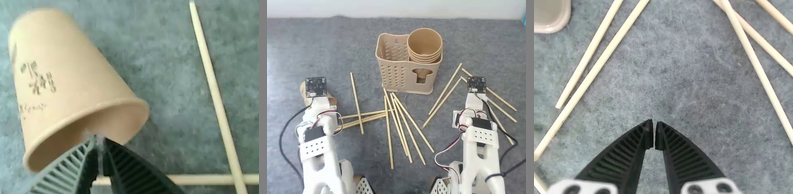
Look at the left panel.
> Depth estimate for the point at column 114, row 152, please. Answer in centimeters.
11.3 centimeters
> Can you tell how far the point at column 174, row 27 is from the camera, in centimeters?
19.6 centimeters
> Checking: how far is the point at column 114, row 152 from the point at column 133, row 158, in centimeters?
1.0 centimeters
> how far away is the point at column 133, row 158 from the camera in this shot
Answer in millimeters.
108 millimeters
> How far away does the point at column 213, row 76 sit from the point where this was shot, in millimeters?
179 millimeters
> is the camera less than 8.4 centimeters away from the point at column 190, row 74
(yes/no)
no
